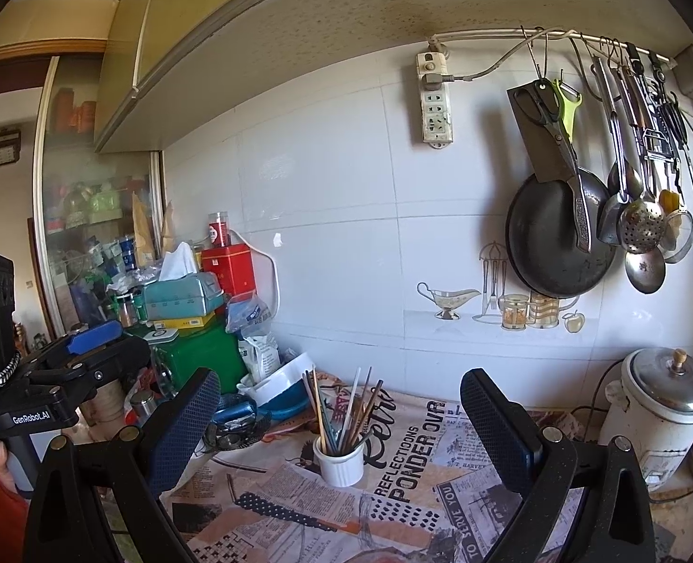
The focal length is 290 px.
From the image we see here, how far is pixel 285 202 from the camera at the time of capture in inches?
27.29

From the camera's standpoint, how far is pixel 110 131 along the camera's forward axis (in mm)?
540

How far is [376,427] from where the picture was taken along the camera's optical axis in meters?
0.618

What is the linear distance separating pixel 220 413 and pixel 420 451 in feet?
1.506

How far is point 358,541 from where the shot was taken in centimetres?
32.8

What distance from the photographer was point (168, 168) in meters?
0.898

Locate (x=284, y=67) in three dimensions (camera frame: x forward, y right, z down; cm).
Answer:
(52.0, -13.5, -48.6)

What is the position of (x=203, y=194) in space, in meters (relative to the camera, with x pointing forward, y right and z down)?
(0.828, -0.455, -0.280)

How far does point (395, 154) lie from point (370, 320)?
36.7cm

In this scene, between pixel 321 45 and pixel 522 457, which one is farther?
pixel 321 45

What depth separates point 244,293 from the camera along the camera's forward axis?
71.9cm

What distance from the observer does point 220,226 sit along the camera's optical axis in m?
0.739

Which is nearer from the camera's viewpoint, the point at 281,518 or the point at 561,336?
the point at 281,518

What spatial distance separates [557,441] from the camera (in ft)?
0.203

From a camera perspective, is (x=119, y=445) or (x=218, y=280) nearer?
(x=119, y=445)

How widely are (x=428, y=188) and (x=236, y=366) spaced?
0.607m

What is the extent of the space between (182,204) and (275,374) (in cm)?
70.6

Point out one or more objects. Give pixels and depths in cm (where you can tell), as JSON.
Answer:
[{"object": "rice cooker", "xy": [663, 404]}, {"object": "black pan", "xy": [560, 243], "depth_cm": 38.0}]
